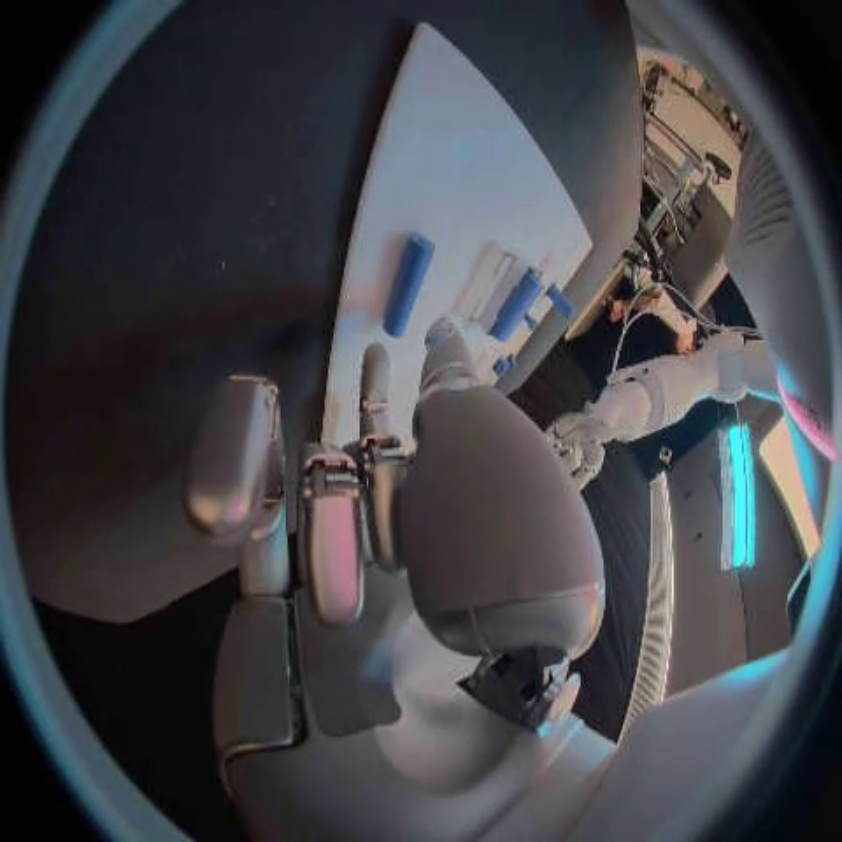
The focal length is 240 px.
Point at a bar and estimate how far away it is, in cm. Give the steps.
Position in the image: (409, 283)
Edges: (388, 334), (423, 237)
Apparent size = sqrt((423 - 388)^2 + (334 - 237)^2) = 103 px
True size: about 5.0 cm
Distance = focal length * true size / apparent size = 240 * 5.0 / 103 = 11.7 cm
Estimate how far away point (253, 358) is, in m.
0.104
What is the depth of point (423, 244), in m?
0.105
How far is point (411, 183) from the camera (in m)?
0.089
